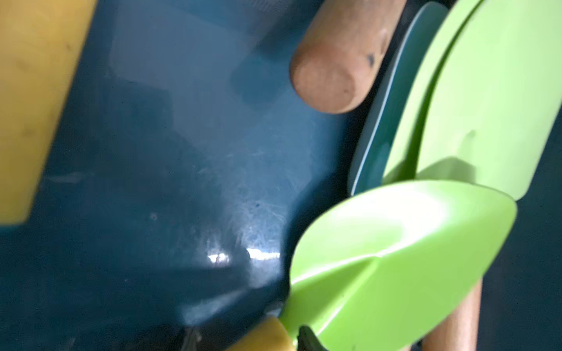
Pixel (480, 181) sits 14 centimetres from the camera.
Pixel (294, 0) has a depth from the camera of 9 centimetres.
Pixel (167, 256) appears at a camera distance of 9 centimetres.
